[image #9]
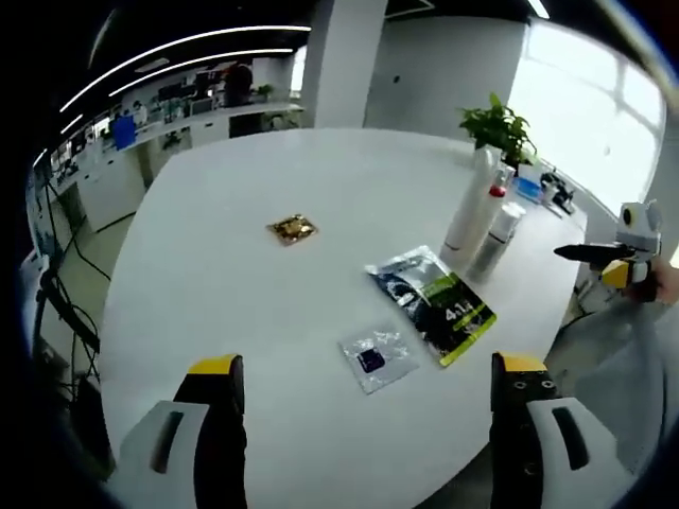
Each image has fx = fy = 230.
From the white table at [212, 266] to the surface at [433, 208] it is 428 mm.
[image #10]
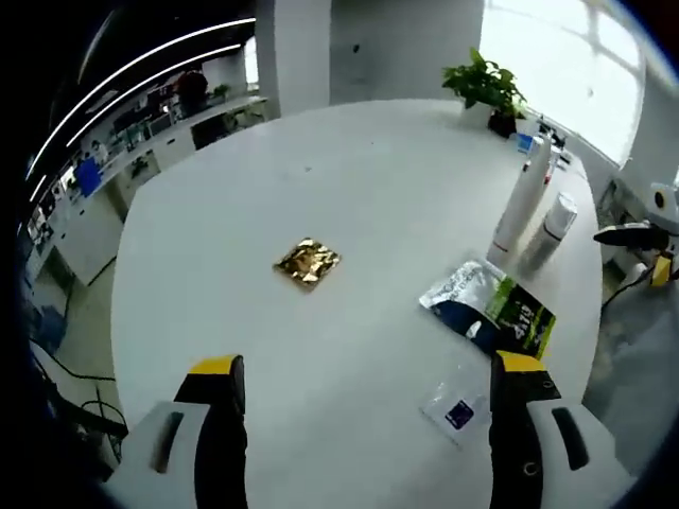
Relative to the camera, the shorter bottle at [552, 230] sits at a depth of 185 mm.
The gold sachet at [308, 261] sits 265 mm from the camera.
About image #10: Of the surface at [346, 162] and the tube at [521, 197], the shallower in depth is the tube at [521, 197].
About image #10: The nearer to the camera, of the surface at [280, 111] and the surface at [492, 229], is the surface at [492, 229].
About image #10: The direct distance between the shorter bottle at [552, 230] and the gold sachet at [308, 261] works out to 294 mm.
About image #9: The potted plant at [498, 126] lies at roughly 736 mm from the camera.
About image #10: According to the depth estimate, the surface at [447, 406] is 158 mm from the camera.
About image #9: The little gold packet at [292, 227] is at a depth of 341 mm.
